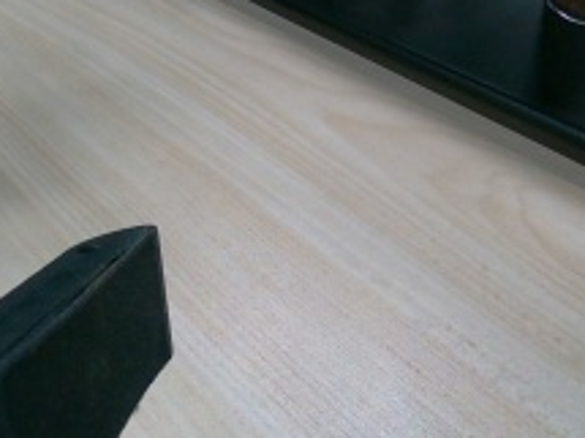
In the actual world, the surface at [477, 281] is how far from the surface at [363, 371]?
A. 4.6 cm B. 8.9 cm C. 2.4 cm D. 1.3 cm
A
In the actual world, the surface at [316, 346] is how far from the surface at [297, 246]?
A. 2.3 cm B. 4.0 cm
B
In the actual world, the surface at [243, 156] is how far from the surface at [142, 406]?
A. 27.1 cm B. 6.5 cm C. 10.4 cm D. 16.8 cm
C
